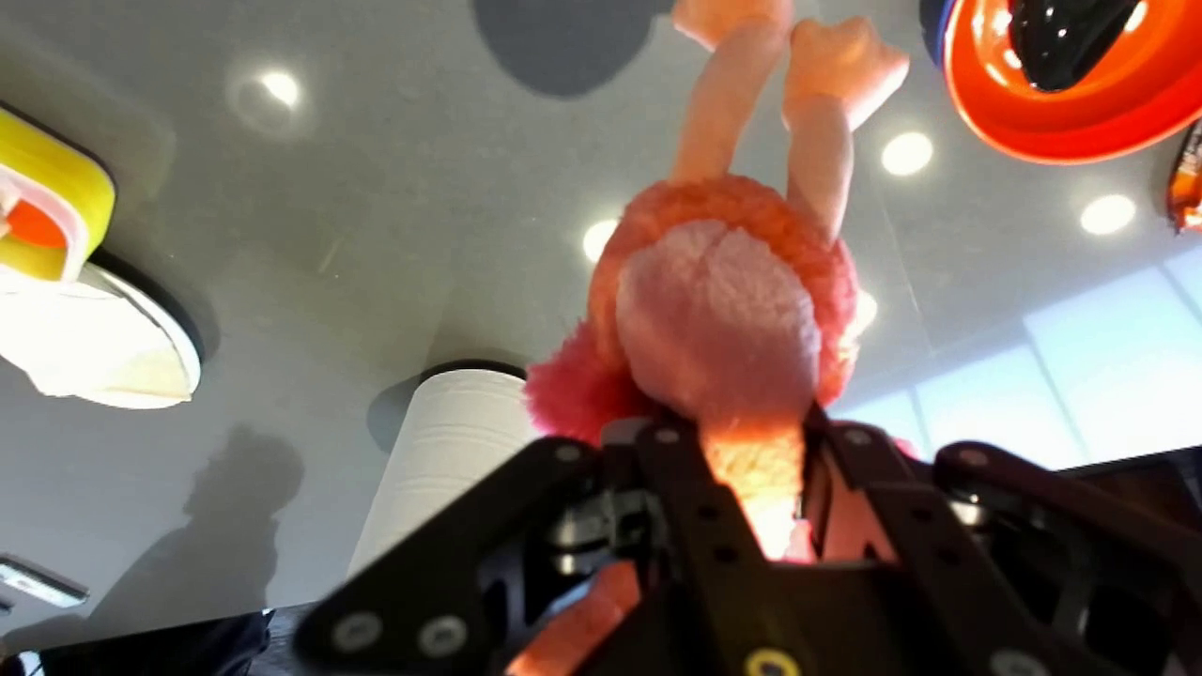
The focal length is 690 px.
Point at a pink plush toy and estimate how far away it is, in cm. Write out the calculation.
Position in the image: (716, 339)
Edge pixels: (616, 230), (854, 298)
Size in pixels = √((854 - 616)² + (298 - 230)²) = 248 px
Actual size ≈ 5.7 cm
Depth = focal length · actual size / size in pixels = 690 · 5.7 / 248 = 15.9 cm
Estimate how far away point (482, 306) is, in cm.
57.8
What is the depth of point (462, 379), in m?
0.618
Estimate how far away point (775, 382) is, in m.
0.145
